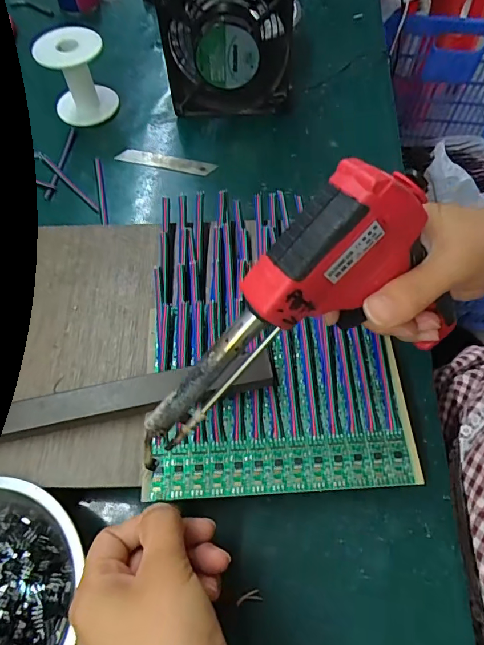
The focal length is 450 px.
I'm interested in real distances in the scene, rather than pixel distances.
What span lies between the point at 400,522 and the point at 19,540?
0.236m

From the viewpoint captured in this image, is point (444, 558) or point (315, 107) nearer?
point (444, 558)

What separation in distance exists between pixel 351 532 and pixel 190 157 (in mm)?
373

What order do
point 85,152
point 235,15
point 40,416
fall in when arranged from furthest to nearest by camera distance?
point 85,152
point 235,15
point 40,416

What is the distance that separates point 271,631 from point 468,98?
56.42 inches

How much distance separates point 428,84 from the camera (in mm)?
1253

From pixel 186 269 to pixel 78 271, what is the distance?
3.37 inches

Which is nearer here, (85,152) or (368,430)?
(368,430)

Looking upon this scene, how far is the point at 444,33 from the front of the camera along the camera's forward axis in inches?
44.49

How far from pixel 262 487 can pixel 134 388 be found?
9.7 centimetres

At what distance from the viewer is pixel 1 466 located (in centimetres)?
27.0

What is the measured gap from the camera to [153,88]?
49.9 centimetres

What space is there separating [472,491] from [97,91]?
20.98 inches

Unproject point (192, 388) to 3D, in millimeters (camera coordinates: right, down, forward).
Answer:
(-25, 33, 224)

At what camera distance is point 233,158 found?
450 mm

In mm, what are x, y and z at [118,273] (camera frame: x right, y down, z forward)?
(-94, -38, 340)

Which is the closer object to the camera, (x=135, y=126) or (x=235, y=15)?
(x=235, y=15)

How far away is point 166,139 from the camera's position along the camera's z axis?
470 millimetres

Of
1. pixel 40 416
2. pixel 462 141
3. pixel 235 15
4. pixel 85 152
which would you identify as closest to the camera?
pixel 40 416

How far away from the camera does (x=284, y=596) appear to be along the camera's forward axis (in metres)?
0.265

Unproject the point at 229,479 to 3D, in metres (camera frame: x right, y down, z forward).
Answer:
(-0.007, 0.094, 0.267)

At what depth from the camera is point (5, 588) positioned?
0.877 feet

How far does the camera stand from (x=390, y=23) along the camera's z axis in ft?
3.297
